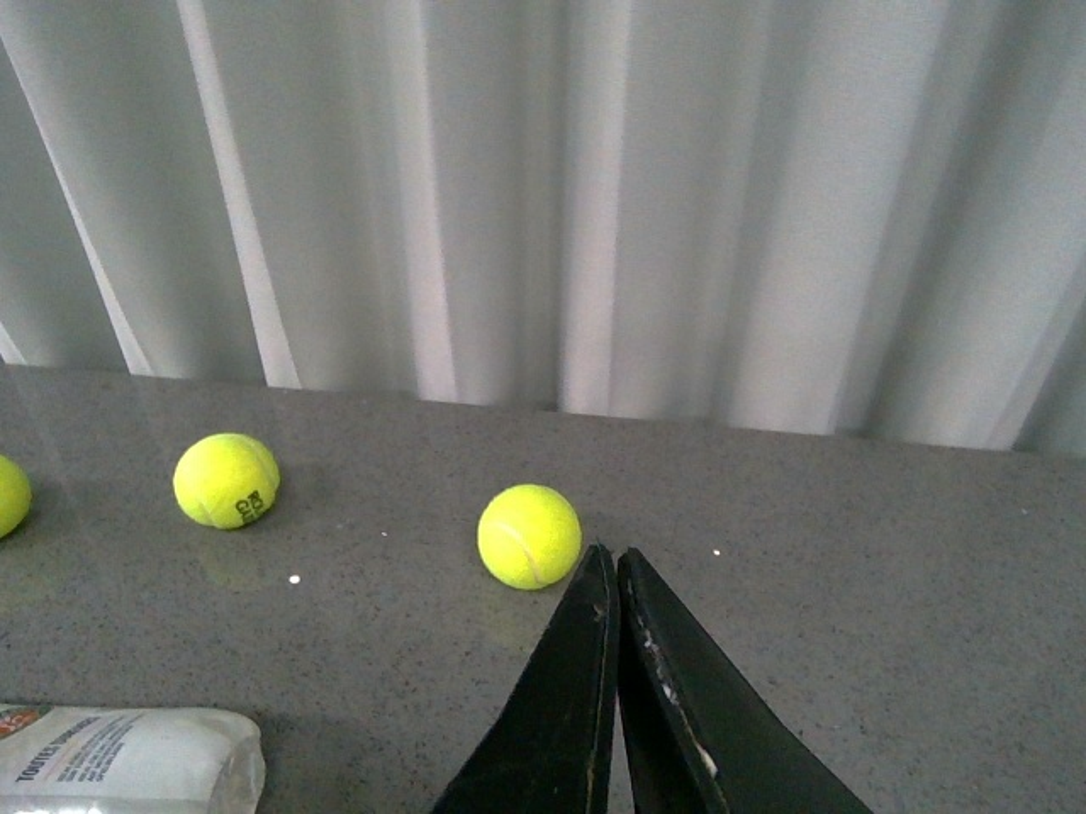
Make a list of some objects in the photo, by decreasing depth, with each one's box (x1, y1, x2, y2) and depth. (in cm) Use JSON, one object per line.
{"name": "yellow tennis ball", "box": [0, 456, 32, 538], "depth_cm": 47.8}
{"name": "yellow tennis ball", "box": [173, 434, 280, 529], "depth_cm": 46.8}
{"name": "yellow tennis ball", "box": [479, 485, 582, 590], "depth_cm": 41.9}
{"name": "clear plastic bottle", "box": [0, 704, 265, 814], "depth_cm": 27.3}

